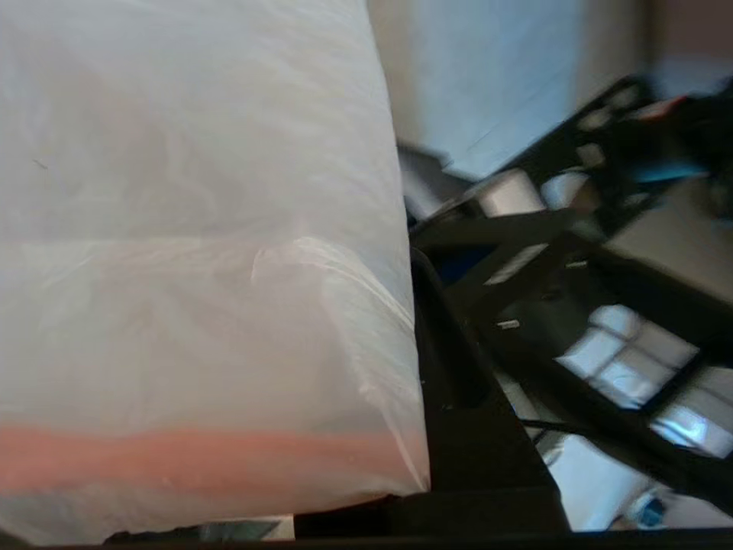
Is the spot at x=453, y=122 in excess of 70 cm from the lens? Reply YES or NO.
YES.
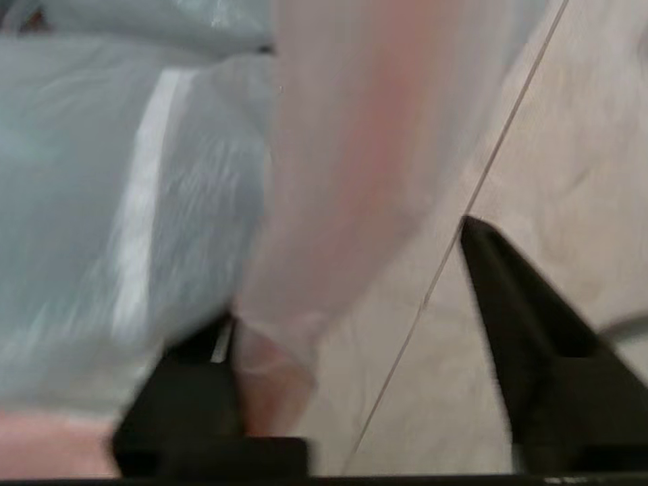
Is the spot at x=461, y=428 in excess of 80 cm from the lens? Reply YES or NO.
NO.
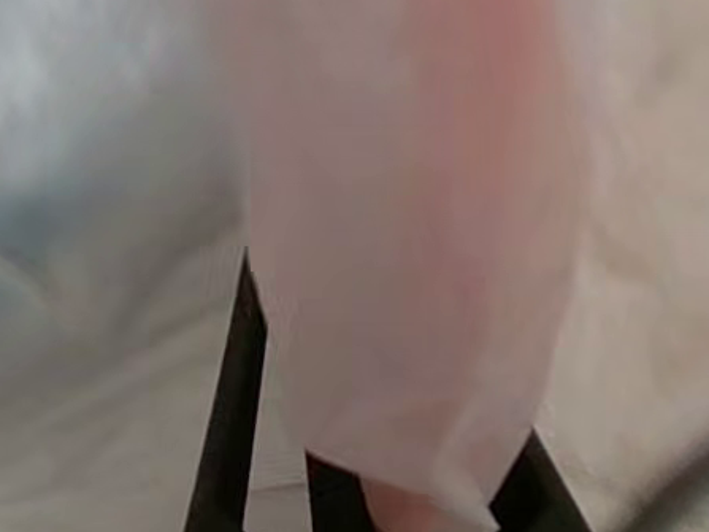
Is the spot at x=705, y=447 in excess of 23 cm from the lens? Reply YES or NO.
YES.
